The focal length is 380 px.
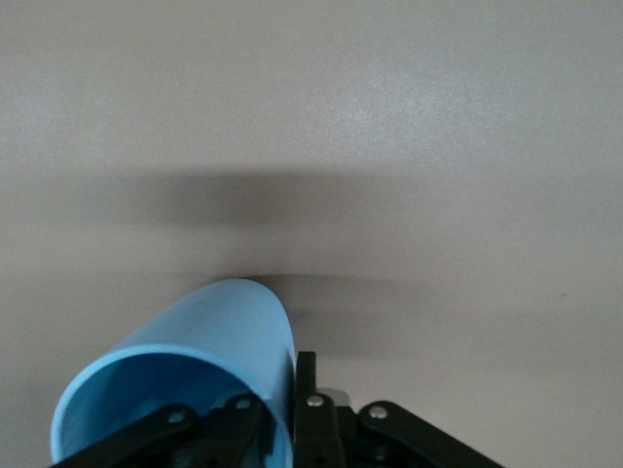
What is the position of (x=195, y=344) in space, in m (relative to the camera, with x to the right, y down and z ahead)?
(-0.037, 0.034, 0.117)

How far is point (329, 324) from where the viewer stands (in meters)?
0.212

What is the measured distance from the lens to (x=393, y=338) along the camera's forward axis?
21.1 centimetres

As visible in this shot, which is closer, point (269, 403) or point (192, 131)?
point (269, 403)

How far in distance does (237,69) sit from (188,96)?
0.093 feet

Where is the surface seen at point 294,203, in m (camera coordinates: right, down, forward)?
(-0.010, -0.017, 0.199)

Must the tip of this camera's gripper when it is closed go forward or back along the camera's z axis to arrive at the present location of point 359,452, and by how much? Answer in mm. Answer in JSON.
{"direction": "back", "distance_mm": 57}

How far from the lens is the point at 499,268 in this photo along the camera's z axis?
0.198 meters

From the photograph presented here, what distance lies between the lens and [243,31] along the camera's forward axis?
182mm

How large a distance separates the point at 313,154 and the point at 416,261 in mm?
78

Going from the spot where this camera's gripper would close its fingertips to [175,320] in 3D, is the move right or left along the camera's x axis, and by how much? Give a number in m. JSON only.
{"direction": "left", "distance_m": 0.039}

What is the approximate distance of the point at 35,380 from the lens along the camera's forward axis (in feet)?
0.765

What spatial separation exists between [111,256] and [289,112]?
0.129 meters

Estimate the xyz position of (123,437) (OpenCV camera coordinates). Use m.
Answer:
(-0.052, 0.054, 0.101)

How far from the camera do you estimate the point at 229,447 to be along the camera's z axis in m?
0.090

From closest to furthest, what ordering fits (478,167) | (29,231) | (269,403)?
(269,403), (478,167), (29,231)

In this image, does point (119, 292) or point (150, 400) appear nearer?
point (150, 400)

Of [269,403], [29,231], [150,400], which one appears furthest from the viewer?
[29,231]

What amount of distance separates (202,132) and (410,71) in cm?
10.8

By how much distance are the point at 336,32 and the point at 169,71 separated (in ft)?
0.280

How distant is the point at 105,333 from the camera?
0.732 ft

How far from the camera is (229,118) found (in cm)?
19.2

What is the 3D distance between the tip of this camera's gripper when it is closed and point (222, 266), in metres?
0.074

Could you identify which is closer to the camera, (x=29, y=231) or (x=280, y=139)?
(x=280, y=139)

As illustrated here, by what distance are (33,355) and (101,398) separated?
12.7cm

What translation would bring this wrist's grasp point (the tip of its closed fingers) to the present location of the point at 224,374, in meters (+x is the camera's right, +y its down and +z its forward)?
(-0.036, 0.014, 0.034)

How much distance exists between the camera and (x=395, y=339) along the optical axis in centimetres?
21.1
